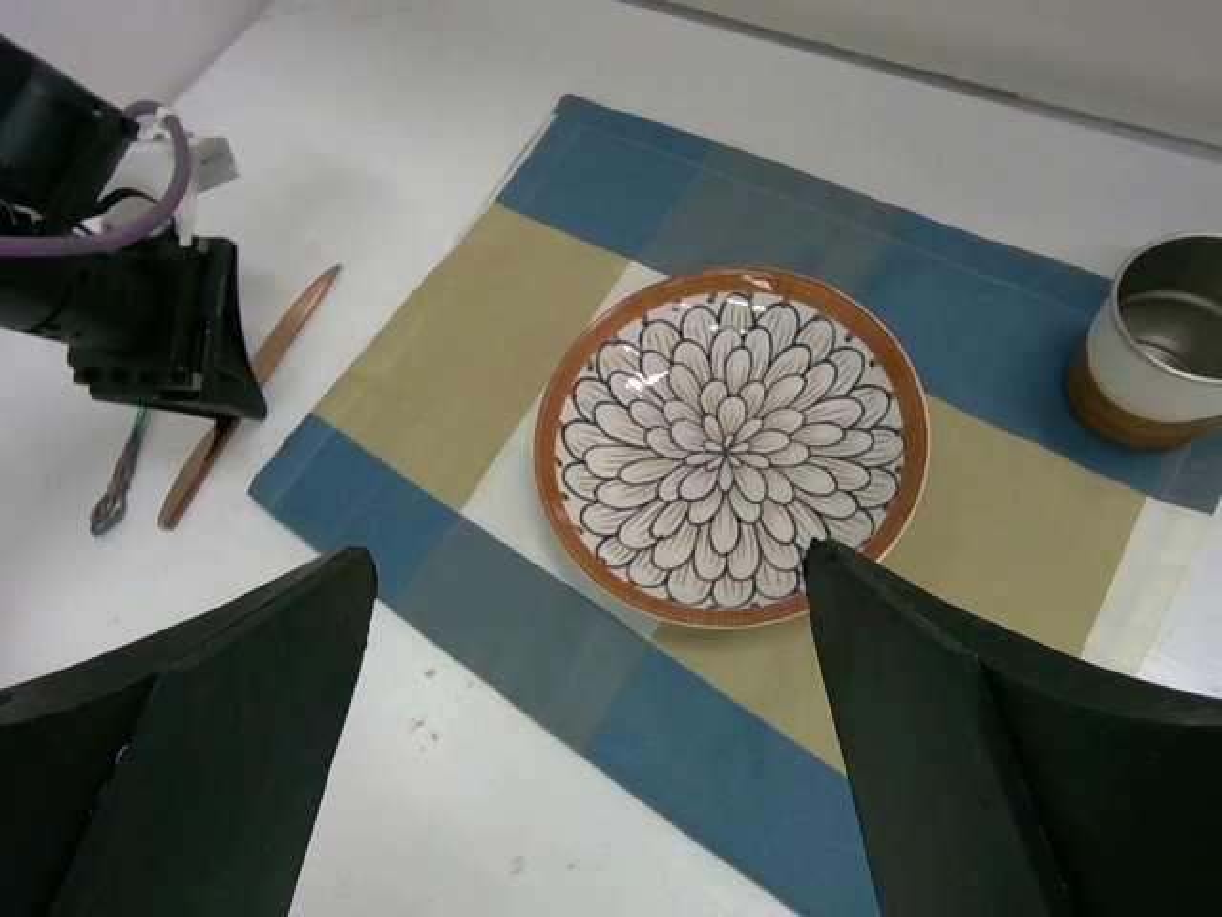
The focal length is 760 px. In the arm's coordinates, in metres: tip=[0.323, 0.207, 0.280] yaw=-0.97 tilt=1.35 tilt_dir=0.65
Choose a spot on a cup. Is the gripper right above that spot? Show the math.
Cup: at (1142, 381)
Where the gripper would land: (708, 730)
Offset right in the picture ≈ 0.210 m
Offset up in the picture ≈ 0.133 m
Picture right, in the arm's axes = (cos(yaw), sin(yaw)) = (cos(-0.97), sin(-0.97)) = (0.565, -0.825)
Picture up, in the arm's axes = (-sin(yaw), cos(yaw)) = (0.825, 0.565)
Move = offset right * picture right + offset up * picture up = 0.210 * (0.565, -0.825) + 0.133 * (0.825, 0.565) = (0.228, -0.098) m
New position = tip + move = (0.323, 0.207) + (0.228, -0.098) = (0.551, 0.109) m
Distance to move = sqrt(0.228^2 + (-0.098)^2) = 0.248 m
Lined up (within 0.02 m)? 0.248 >= 0.02, so no
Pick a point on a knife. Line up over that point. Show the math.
Knife: at (270, 354)
Where the gripper would land: (708, 730)
Offset right in the picture ≈ -0.286 m
Offset up in the picture ≈ 0.254 m
Picture right, in the arm's axes = (cos(yaw), sin(yaw)) = (cos(-0.97), sin(-0.97)) = (0.565, -0.825)
Picture up, in the arm's axes = (-sin(yaw), cos(yaw)) = (0.825, 0.565)
Move = offset right * picture right + offset up * picture up = -0.286 * (0.565, -0.825) + 0.254 * (0.825, 0.565) = (0.048, 0.379) m
New position = tip + move = (0.323, 0.207) + (0.048, 0.379) = (0.371, 0.586) m
Distance to move = sqrt(0.048^2 + 0.379^2) = 0.382 m
Lined up to begin with (within 0.02 m)? 0.382 >= 0.02, so no
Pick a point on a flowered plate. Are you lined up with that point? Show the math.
Flowered plate: at (732, 419)
Where the gripper would land: (708, 730)
Offset right in the picture ≈ 0.025 m
Offset up in the picture ≈ 0.164 m
Picture right, in the arm's axes = (cos(yaw), sin(yaw)) = (cos(-0.97), sin(-0.97)) = (0.565, -0.825)
Picture up, in the arm's axes = (-sin(yaw), cos(yaw)) = (0.825, 0.565)
Move = offset right * picture right + offset up * picture up = 0.025 * (0.565, -0.825) + 0.164 * (0.825, 0.565) = (0.149, 0.072) m
New position = tip + move = (0.323, 0.207) + (0.149, 0.072) = (0.472, 0.279) m
Distance to move = sqrt(0.149^2 + 0.072^2) = 0.165 m
Lined up (within 0.02 m)? 0.165 >= 0.02, so no
